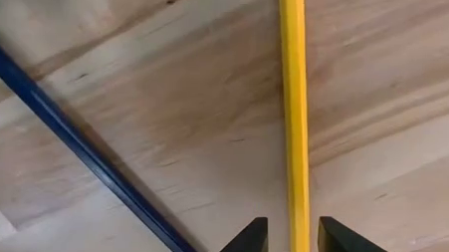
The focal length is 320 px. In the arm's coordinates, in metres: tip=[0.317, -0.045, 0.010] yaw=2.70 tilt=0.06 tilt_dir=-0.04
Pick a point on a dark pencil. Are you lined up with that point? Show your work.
Dark pencil: at (92, 159)
Spot straight below the gripper: (295, 206)
Offset right in the image ≈ -0.077 m
Offset up in the image ≈ 0.019 m
Image right, in the arm's axes = (cos(yaw), sin(yaw)) = (cos(2.70), sin(2.70)) = (-0.904, 0.427)
Image up, in the arm's axes = (-sin(yaw), cos(yaw)) = (-0.427, -0.904)
Move = offset right × image right + offset up × image up = -0.077 × (-0.904, 0.427) + 0.019 × (-0.427, -0.904) = (0.061, -0.050) m
Goal = tip + move = (0.317, -0.045) + (0.061, -0.050) = (0.378, -0.095) m
Distance to move = √(0.061² + (-0.050)²) = 0.079 m
Lined up (within 0.02 m)? 0.079 ≥ 0.02, so no
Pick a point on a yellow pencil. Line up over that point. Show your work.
Yellow pencil: at (292, 144)
Spot straight below the gripper: (295, 206)
Offset right in the image ≈ -0.003 m
Offset up in the image ≈ 0.024 m
Image right, in the arm's axes = (cos(yaw), sin(yaw)) = (cos(2.70), sin(2.70)) = (-0.904, 0.427)
Image up, in the arm's axes = (-sin(yaw), cos(yaw)) = (-0.427, -0.904)
Move = offset right × image right + offset up × image up = -0.003 × (-0.904, 0.427) + 0.024 × (-0.427, -0.904) = (-0.008, -0.023) m
Goal = tip + move = (0.317, -0.045) + (-0.008, -0.023) = (0.309, -0.068) m
Distance to move = √((-0.008)² + (-0.023)²) = 0.024 m
Lined up already (within 0.02 m)? 0.024 ≥ 0.02, so no
